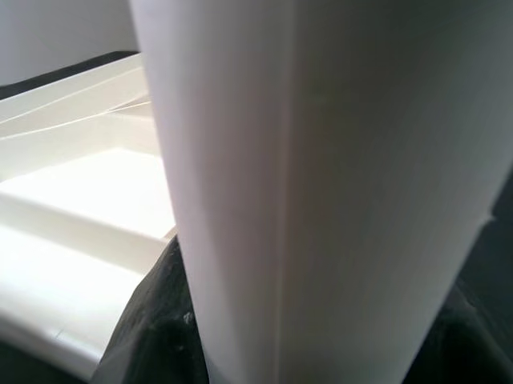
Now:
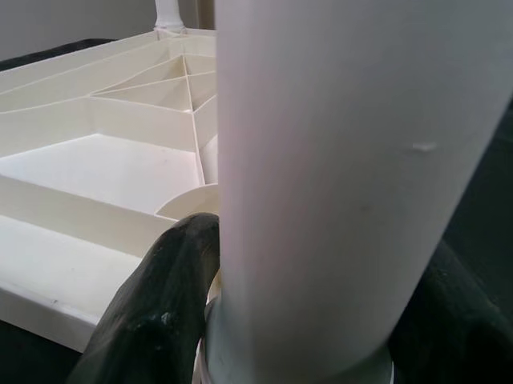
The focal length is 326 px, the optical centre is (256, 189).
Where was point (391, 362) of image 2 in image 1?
out of view
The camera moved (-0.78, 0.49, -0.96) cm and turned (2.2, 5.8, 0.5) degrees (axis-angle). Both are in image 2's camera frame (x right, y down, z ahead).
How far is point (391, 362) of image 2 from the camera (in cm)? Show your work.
In image 1: out of view, so can't triangulate
Depth ≈ 6.6 cm
